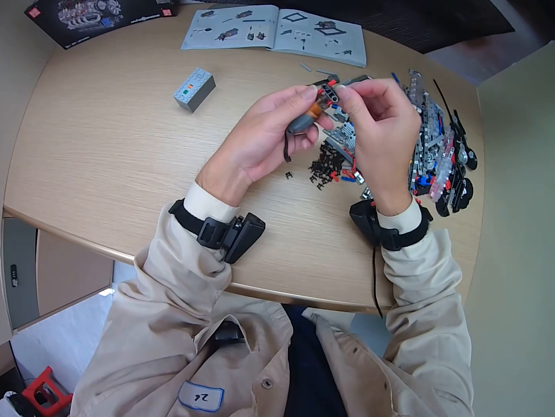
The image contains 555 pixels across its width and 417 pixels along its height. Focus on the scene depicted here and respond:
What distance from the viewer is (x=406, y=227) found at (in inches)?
9.63

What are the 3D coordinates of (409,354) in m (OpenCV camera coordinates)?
(0.175, 0.185, 0.231)

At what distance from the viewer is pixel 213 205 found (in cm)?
25.7

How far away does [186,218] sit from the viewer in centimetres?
26.1

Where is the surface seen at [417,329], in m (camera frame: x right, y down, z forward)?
(0.206, 0.168, 0.266)

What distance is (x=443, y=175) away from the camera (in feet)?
1.197

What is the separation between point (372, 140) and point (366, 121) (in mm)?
19

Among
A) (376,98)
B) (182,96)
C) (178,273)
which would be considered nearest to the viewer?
(376,98)

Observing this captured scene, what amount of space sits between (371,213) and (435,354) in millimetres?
211

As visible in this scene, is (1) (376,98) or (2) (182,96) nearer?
(1) (376,98)

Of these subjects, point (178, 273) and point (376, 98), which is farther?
point (178, 273)

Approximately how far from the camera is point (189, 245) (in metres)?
0.254

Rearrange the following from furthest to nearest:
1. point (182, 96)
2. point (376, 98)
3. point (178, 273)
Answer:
1. point (182, 96)
2. point (178, 273)
3. point (376, 98)

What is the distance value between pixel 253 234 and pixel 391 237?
0.575ft

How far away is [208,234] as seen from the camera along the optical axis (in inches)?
10.31

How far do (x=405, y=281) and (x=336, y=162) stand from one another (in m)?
0.207

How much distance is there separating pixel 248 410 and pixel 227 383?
0.073m

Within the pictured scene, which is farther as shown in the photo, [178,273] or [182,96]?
[182,96]

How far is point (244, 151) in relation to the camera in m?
0.233

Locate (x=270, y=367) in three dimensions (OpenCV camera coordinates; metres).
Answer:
(-0.005, 0.171, 0.215)

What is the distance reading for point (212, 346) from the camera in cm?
29.0

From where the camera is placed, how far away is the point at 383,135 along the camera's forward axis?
203mm

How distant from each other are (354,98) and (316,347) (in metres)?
0.331
